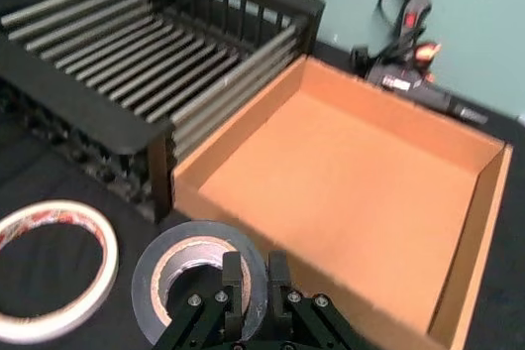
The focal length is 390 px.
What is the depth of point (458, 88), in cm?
43.0
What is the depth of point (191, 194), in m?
0.271
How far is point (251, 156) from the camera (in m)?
0.343
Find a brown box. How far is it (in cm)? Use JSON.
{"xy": [378, 190], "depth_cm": 32.6}
